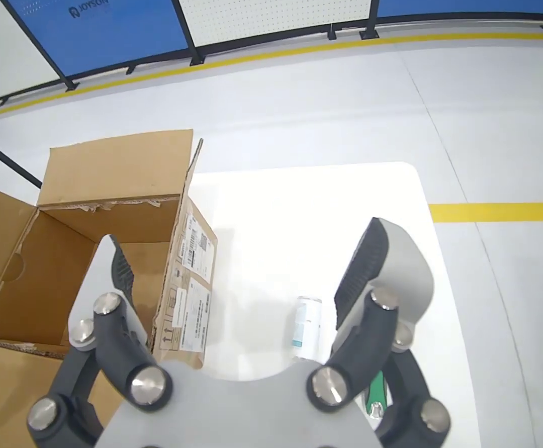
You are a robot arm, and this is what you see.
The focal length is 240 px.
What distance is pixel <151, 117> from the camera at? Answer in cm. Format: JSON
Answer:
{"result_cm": 172.6}
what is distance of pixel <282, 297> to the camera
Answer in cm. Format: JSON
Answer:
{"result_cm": 42.5}
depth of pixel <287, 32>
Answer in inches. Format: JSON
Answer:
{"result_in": 75.5}
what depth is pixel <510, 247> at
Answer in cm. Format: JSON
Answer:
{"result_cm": 104.8}
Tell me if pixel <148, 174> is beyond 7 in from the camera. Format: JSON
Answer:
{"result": true}
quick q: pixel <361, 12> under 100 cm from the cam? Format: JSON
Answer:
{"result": false}
